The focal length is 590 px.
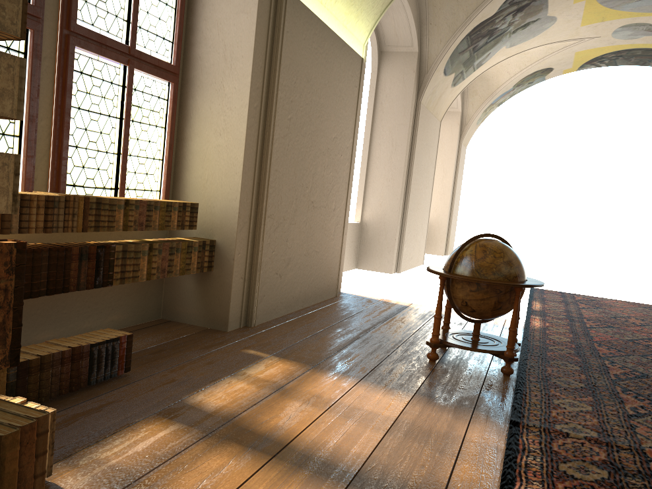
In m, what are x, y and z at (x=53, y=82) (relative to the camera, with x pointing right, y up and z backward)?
(-2.35, 1.39, -5.08)

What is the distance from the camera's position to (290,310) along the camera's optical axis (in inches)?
320

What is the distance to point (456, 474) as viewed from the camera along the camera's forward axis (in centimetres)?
365

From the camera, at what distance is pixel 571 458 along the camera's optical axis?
4048mm

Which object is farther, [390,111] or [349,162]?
[390,111]

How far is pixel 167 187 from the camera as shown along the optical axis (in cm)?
668

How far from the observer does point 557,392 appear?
18.3 feet

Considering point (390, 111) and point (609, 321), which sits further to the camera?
point (390, 111)

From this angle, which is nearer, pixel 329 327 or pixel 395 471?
pixel 395 471

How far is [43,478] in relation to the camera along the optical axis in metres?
2.57

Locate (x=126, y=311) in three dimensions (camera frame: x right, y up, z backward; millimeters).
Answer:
(-2175, -734, -6377)

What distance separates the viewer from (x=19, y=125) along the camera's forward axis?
4.80m

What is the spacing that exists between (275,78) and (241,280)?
2382 millimetres

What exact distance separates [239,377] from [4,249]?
111 inches

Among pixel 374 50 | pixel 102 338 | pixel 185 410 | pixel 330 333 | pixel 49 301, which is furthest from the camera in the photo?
pixel 374 50

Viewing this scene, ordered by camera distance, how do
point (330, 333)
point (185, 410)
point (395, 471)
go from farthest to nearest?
point (330, 333)
point (185, 410)
point (395, 471)

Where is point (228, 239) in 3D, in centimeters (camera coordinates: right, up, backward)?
(-110, 5, -664)

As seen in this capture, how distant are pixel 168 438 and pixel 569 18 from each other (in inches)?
625

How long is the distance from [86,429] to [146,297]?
303cm

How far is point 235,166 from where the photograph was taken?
6576 millimetres

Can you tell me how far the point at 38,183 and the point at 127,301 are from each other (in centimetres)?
176

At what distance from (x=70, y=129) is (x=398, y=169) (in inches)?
376

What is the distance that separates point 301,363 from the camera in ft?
18.8
